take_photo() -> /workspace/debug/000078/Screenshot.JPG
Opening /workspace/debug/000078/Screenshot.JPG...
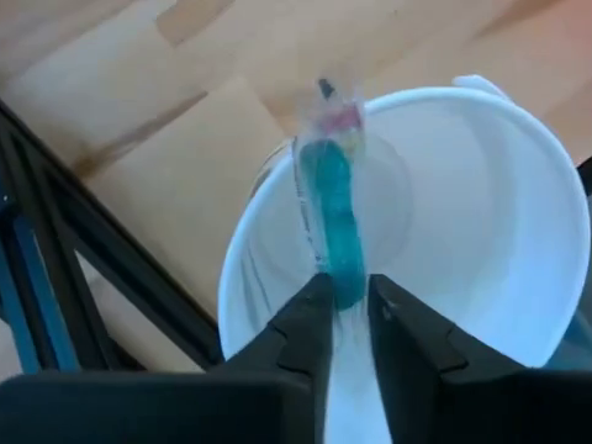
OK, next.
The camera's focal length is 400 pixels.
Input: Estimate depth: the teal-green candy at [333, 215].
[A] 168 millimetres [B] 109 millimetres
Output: [B]
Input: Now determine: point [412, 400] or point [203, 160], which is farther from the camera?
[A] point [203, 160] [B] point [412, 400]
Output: [A]
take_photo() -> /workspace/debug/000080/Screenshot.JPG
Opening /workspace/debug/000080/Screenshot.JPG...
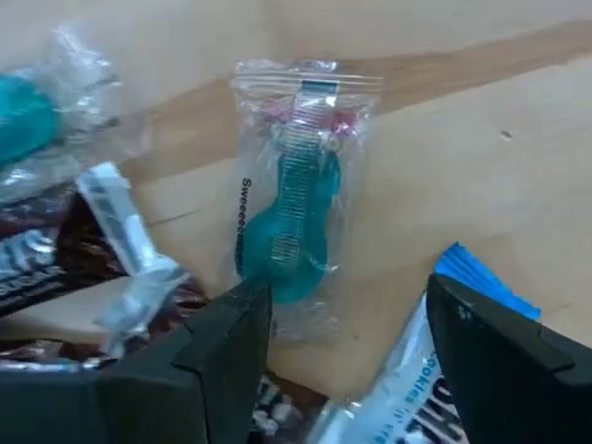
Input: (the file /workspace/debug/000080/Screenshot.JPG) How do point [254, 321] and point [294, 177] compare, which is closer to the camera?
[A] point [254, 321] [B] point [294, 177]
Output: [A]
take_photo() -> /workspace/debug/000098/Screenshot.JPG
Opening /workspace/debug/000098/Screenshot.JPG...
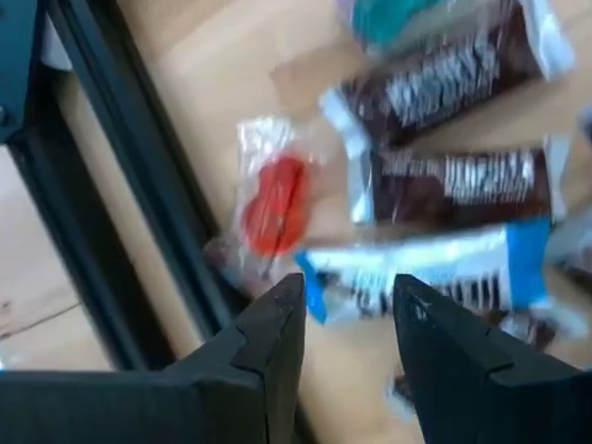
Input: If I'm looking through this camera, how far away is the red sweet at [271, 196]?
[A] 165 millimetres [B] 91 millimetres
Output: [A]
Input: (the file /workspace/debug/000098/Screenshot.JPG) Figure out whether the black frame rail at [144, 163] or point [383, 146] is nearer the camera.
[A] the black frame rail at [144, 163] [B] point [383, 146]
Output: [B]
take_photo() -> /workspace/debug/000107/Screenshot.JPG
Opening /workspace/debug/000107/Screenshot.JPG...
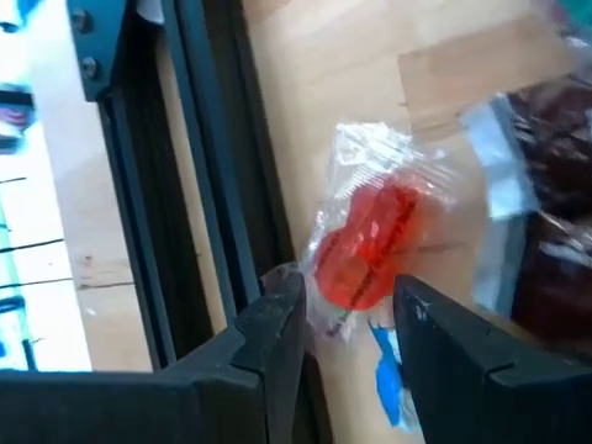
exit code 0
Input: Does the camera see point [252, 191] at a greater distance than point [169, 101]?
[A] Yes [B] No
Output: [B]
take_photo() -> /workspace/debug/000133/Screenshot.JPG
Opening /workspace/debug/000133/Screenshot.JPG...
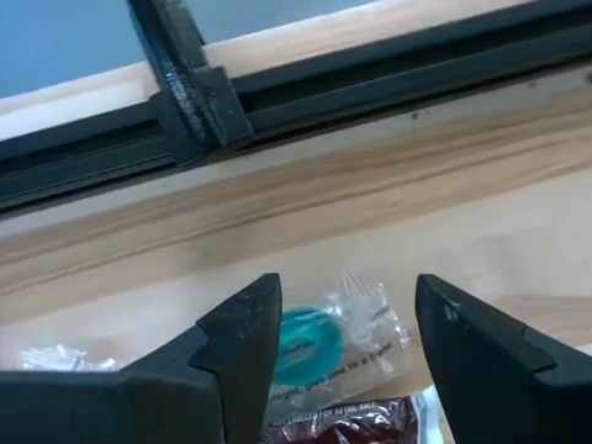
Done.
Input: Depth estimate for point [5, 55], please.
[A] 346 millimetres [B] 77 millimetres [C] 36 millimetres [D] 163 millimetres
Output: [D]
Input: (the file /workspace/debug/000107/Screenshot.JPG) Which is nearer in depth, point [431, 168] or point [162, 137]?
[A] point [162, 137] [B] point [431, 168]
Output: [B]
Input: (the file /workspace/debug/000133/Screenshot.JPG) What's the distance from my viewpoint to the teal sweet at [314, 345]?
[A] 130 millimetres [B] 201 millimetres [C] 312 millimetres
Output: [A]
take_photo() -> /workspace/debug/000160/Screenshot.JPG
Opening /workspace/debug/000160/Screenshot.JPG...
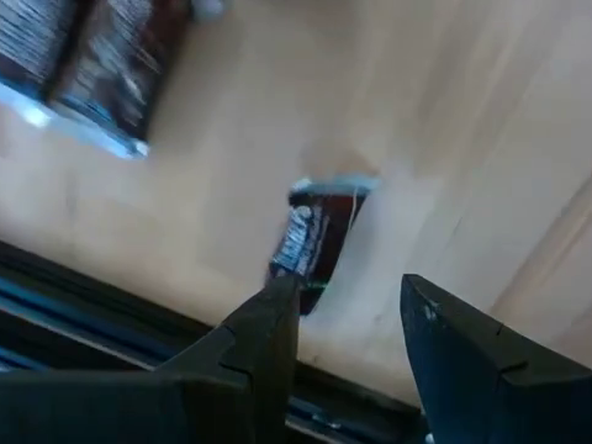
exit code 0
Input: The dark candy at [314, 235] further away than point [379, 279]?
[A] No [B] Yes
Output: [A]
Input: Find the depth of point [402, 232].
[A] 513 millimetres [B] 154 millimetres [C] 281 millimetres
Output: [B]
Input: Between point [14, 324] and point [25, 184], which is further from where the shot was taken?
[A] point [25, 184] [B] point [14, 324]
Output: [B]
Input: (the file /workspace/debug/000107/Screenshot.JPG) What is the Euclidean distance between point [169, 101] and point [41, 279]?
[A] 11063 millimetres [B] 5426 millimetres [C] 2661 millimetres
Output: [C]
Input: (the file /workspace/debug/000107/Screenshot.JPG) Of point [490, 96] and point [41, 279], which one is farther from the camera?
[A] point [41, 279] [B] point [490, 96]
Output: [A]
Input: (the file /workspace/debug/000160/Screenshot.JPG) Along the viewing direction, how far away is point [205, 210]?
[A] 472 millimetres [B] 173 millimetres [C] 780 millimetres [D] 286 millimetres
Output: [B]
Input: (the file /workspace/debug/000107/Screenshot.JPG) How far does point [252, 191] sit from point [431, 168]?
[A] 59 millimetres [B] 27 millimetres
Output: [A]
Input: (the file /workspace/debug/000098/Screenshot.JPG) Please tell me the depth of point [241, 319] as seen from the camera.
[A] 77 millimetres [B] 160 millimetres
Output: [A]
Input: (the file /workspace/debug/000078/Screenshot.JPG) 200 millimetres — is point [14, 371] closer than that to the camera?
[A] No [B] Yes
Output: [A]
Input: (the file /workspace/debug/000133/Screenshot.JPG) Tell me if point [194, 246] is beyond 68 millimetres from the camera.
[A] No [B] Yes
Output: [B]
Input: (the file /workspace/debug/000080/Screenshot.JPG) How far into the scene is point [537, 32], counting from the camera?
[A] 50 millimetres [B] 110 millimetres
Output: [B]
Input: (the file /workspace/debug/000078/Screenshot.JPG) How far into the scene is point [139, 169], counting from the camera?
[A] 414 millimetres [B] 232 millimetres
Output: [B]
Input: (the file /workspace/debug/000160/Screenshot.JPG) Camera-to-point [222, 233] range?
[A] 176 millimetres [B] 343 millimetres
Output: [A]
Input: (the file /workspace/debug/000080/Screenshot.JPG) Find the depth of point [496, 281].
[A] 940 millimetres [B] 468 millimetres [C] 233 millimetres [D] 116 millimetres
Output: [D]
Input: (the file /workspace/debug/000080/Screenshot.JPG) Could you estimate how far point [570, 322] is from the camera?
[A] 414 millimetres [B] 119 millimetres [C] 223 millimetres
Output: [B]
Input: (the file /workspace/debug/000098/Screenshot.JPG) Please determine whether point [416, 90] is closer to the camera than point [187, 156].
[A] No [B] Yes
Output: [B]
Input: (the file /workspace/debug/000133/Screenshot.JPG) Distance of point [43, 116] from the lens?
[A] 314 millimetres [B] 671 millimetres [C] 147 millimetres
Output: [C]
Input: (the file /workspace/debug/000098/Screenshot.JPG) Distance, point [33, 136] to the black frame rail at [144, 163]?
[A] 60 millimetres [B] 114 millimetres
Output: [A]
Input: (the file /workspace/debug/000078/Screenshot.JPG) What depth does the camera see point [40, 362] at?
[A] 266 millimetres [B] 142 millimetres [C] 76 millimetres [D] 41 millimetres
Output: [B]
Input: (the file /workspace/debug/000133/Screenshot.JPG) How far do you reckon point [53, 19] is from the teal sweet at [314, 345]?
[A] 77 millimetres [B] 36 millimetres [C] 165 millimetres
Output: [C]
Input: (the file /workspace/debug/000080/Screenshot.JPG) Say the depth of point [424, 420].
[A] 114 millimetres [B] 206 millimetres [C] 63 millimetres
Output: [A]
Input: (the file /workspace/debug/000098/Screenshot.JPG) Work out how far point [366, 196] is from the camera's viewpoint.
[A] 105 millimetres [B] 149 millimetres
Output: [B]
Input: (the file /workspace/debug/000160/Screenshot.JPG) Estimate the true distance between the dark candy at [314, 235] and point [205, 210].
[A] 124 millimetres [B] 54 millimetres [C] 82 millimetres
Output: [B]
